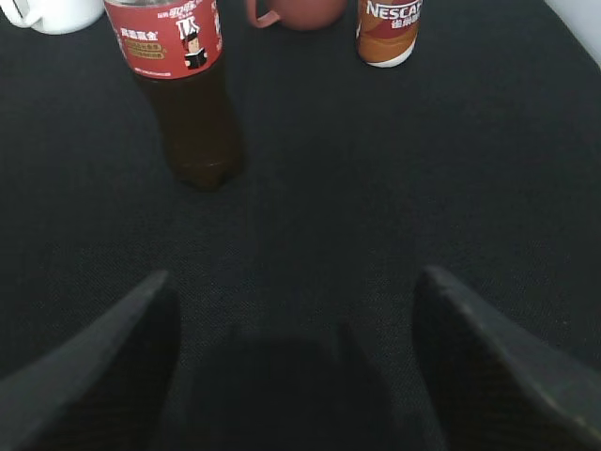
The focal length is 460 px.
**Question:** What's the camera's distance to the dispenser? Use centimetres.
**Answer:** Not in view.

